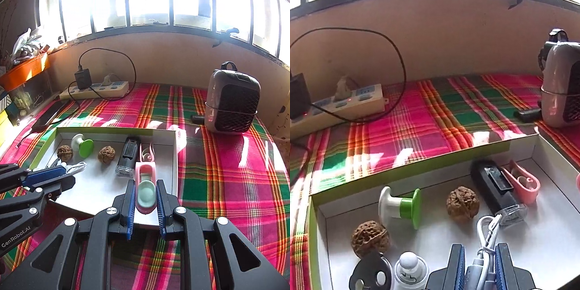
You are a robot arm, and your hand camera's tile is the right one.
The surface at (436, 96) is at a depth of 0.41 m.
The small white cap at pixel (410, 269) lies at roughly 0.13 m from the camera.
Depth comparison of the round black disc at pixel (370, 280) and the green-and-white spool at pixel (400, 205): the farther is the green-and-white spool.
The estimated depth of the surface at (562, 245) from the camera is 0.16 m.
Measured from the camera, the surface at (509, 12) is 0.43 m away.
The straight-line distance between the small white cap at pixel (410, 269) and the surface at (509, 12) is 0.51 m.
The distance from the camera to the surface at (482, 148) is 0.22 m.
In the real scene, the green-and-white spool at pixel (400, 205) and the surface at (436, 96) are separated by 0.27 m, point to point.
